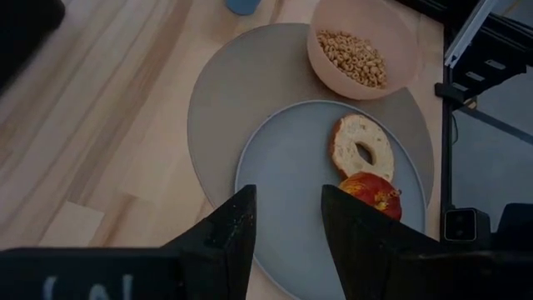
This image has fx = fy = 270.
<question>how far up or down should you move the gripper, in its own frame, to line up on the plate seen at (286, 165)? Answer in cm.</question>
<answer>For the arm to point straight at the plate seen at (286, 165), its up/down shift in gripper coordinates is 8.3 cm down.</answer>
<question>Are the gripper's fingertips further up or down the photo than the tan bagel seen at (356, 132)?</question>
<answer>In the photo, the gripper's fingertips appear further down.</answer>
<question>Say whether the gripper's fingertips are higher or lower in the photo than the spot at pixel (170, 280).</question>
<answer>The gripper's fingertips are higher in the photo.</answer>
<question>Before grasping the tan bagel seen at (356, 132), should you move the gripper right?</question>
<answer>Yes</answer>
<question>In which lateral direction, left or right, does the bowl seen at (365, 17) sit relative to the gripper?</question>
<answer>My answer: right.</answer>
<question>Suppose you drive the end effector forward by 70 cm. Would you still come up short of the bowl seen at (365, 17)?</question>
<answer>No</answer>
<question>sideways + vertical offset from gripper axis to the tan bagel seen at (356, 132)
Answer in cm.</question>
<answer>Move 11.3 cm to the right and 4.7 cm down.</answer>
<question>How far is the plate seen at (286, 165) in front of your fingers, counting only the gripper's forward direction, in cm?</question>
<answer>23.5 cm in the pointing direction.</answer>
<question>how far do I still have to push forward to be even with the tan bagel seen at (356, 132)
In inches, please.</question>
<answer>Something like 10.7 in.</answer>
